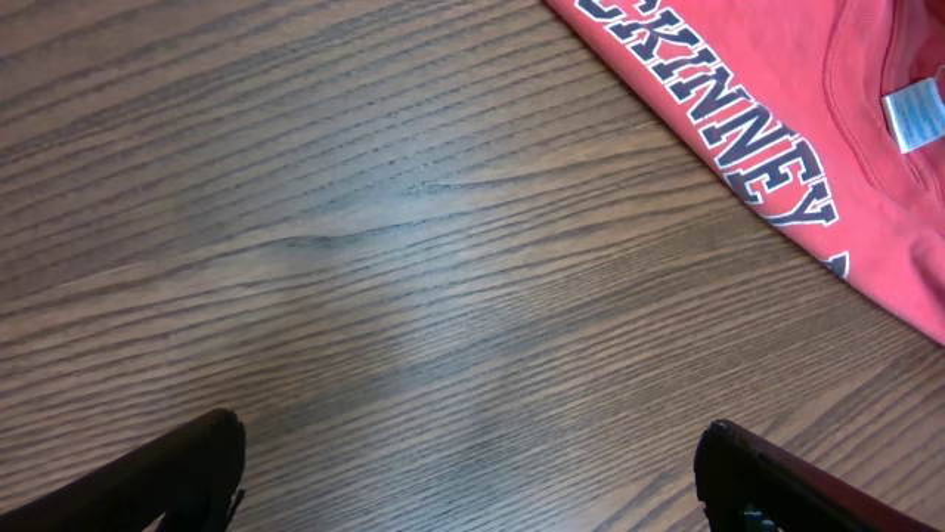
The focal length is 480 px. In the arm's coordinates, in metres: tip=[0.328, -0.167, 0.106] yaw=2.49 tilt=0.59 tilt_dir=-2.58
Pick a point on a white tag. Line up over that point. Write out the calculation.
White tag: pixel (913, 105)
Where the gripper would land: (411, 368)
Gap right in the picture ≈ 0.270 m
Gap up in the picture ≈ 0.139 m
Picture right, in the arm's axes = (cos(yaw), sin(yaw)) = (cos(2.49), sin(2.49)) = (-0.795, 0.606)
Picture up, in the arm's axes = (-sin(yaw), cos(yaw)) = (-0.606, -0.795)
Move = gap right × picture right + gap up × picture up = 0.270 × (-0.795, 0.606) + 0.139 × (-0.606, -0.795) = (-0.299, 0.053) m
New position = tip + move = (0.328, -0.167) + (-0.299, 0.053) = (0.029, -0.114) m
Length of the move = √((-0.299)² + 0.053²) = 0.304 m
Lined up already (within 0.02 m)? 0.304 ≥ 0.02, so no
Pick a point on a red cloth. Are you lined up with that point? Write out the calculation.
Red cloth: pixel (786, 130)
Where the gripper would land: (411, 368)
Gap right in the picture ≈ 0.189 m
Gap up in the picture ≈ 0.119 m
Picture right, in the arm's axes = (cos(yaw), sin(yaw)) = (cos(2.49), sin(2.49)) = (-0.795, 0.606)
Picture up, in the arm's axes = (-sin(yaw), cos(yaw)) = (-0.606, -0.795)
Move = gap right × picture right + gap up × picture up = 0.189 × (-0.795, 0.606) + 0.119 × (-0.606, -0.795) = (-0.222, 0.020) m
New position = tip + move = (0.328, -0.167) + (-0.222, 0.020) = (0.106, -0.147) m
Length of the move = √((-0.222)² + 0.020²) = 0.223 m
Lined up (within 0.02 m)? 0.223 ≥ 0.02, so no
